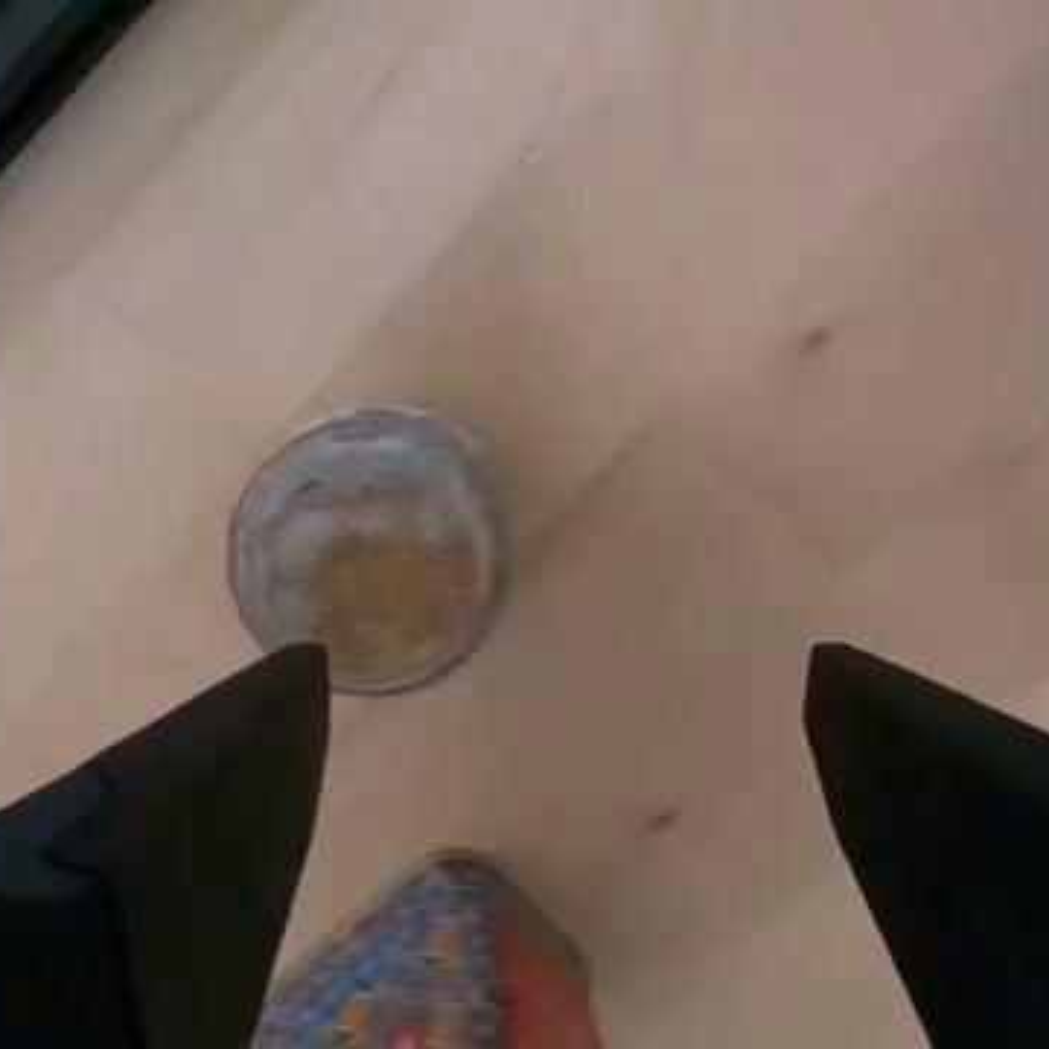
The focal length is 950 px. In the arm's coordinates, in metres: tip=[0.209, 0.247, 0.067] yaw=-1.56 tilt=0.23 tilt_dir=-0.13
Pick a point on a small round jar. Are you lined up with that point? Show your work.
Small round jar: pixel (365, 546)
Going straight down, the gripper lands at: (523, 591)
Error right in the image ≈ -0.024 m
Error up in the image ≈ 0.016 m
Image right, in the arm's axes = (cos(yaw), sin(yaw)) = (cos(-1.56), sin(-1.56)) = (0.011, -1.000)
Image up, in the arm's axes = (-sin(yaw), cos(yaw)) = (1.000, 0.011)
Move = error right × image right + error up × image up = -0.024 × (0.011, -1.000) + 0.016 × (1.000, 0.011) = (0.016, 0.024) m
Target = tip + move = (0.209, 0.247) + (0.016, 0.024) = (0.225, 0.271) m
Distance to move = √(0.016² + 0.024²) = 0.029 m
Lined up (within 0.02 m)? 0.029 ≥ 0.02, so no
